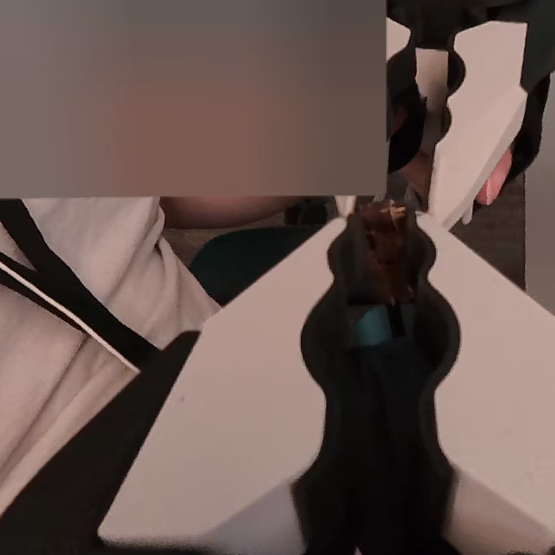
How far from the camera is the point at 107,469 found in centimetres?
7.7

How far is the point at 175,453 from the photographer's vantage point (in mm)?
78

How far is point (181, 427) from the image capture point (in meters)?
0.081

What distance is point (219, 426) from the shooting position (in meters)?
0.080

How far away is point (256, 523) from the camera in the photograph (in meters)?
0.068

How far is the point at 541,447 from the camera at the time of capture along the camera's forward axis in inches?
2.71

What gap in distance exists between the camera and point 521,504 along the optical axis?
6.3 cm

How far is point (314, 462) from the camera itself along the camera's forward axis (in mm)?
73
